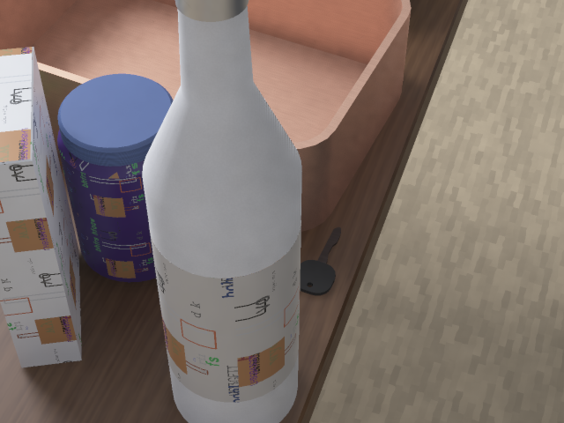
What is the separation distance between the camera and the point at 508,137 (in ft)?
5.96

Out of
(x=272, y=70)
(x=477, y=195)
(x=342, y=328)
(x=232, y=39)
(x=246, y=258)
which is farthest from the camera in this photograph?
(x=477, y=195)

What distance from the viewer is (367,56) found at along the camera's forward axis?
2.722ft

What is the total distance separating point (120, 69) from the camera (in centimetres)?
83.1

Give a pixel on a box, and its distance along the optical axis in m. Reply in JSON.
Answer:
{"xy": [34, 223], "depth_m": 0.553}

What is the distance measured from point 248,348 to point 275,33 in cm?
37.8

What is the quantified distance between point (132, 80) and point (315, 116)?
194 millimetres

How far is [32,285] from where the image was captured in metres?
0.59

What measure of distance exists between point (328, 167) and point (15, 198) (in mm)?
227

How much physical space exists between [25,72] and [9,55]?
19 mm

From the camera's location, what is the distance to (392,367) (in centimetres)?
150.0

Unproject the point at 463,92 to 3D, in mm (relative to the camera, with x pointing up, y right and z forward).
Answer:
(216, 327, 1898)

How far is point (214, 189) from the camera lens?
0.47m

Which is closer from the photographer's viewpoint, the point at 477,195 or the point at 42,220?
the point at 42,220

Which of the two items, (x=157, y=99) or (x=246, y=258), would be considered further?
(x=157, y=99)

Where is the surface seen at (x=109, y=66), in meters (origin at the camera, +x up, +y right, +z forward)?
(0.115, -0.137, 0.834)

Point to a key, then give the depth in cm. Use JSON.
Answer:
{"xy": [319, 270], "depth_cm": 69.4}

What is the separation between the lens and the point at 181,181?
47.0 centimetres

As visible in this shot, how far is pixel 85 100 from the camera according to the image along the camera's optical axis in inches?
24.68
